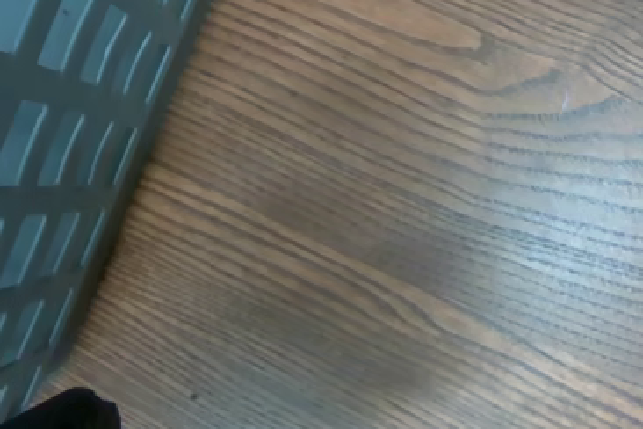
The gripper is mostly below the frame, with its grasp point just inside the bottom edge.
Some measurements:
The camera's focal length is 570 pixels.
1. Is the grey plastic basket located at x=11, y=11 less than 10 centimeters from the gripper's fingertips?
nope
